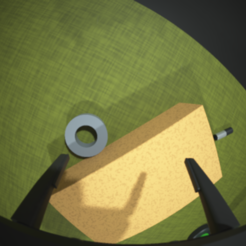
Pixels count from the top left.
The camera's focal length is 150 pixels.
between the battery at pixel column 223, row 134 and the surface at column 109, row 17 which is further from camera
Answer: The battery at pixel column 223, row 134 sits farther back.
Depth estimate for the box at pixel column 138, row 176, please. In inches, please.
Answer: It's about 6.9 inches away.
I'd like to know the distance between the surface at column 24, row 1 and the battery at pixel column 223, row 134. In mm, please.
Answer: Around 454 millimeters, point to point.
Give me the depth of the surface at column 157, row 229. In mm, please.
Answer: Approximately 282 millimeters.
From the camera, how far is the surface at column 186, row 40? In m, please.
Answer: Somewhere near 0.218 meters.
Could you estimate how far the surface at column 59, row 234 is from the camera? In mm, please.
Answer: 244 millimeters from the camera.
